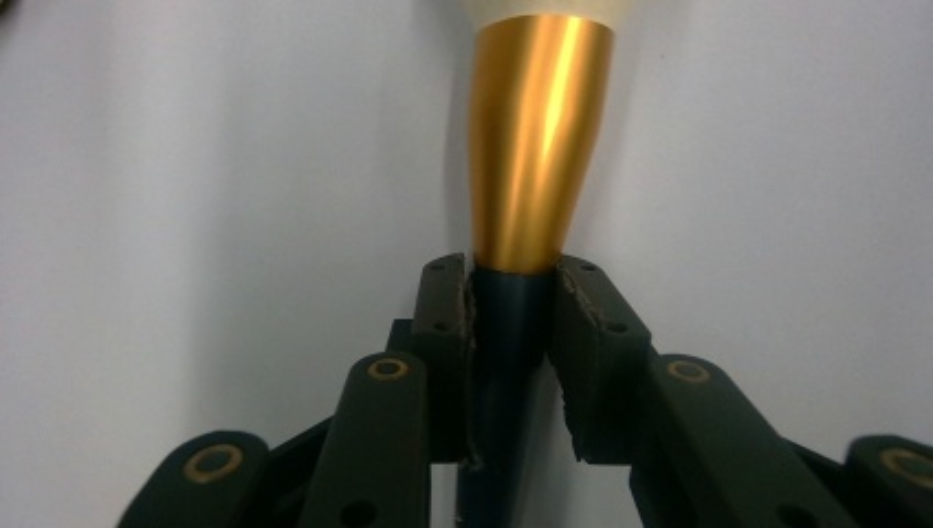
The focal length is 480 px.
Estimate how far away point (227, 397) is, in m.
0.13
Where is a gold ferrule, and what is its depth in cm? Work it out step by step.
Position in the image: (542, 51)
Endpoints: (469, 134), (589, 151)
Size in the image = sqrt((589 - 469)^2 + (151 - 134)^2) = 121 px
Real size: about 2.2 cm
Distance = focal length * real size / size in the image = 480 * 2.2 / 121 = 8.7 cm
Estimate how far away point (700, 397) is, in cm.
6.3
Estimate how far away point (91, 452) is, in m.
0.13
